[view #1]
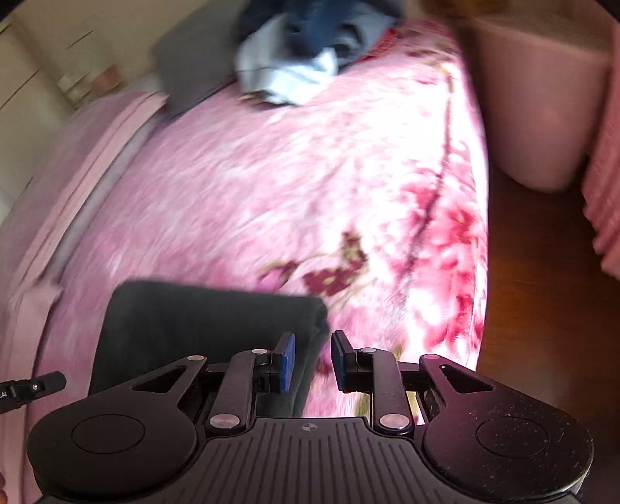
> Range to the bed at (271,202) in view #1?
About 33.9 centimetres
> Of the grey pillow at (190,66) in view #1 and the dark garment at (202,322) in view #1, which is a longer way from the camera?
The grey pillow
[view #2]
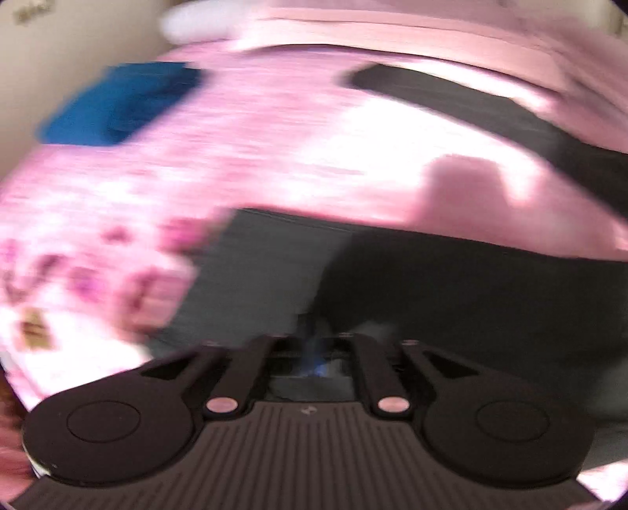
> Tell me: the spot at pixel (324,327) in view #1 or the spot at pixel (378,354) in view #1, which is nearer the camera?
The spot at pixel (378,354) in view #1
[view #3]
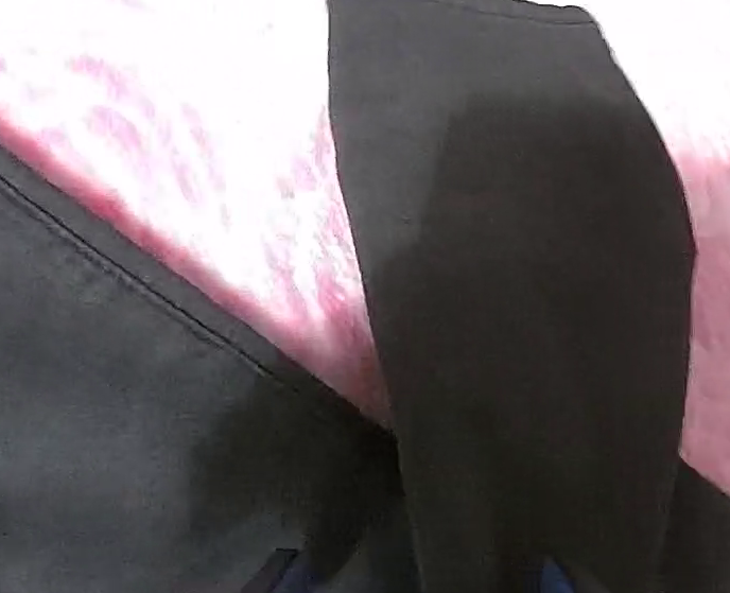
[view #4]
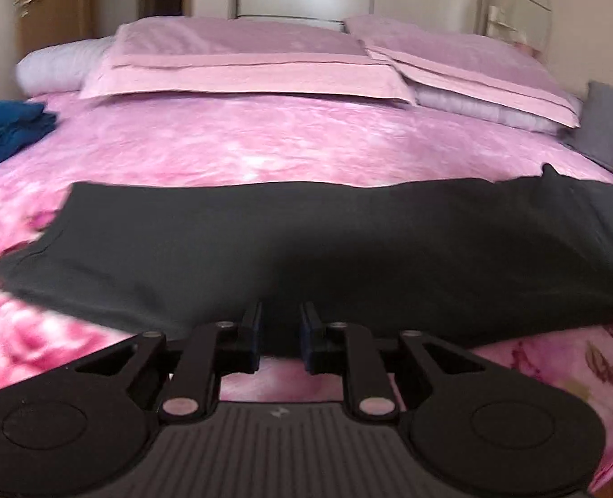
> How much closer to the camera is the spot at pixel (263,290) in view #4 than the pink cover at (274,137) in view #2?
12.9 centimetres
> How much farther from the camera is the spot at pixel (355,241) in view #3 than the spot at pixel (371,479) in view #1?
17.9 centimetres
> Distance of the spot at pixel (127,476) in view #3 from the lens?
About 16.6 centimetres
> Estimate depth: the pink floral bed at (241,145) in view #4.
About 44.1 centimetres
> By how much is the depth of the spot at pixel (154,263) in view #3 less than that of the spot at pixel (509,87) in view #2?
27.1 centimetres
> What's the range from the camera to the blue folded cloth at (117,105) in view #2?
About 31.4 centimetres
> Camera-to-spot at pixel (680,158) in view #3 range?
About 37.1 centimetres
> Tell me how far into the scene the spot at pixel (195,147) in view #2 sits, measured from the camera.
About 31.1 centimetres
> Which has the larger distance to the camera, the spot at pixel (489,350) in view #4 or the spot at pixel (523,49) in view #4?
The spot at pixel (523,49) in view #4
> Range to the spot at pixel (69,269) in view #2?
About 20.0 centimetres
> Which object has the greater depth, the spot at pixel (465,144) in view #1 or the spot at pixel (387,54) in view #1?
The spot at pixel (387,54) in view #1
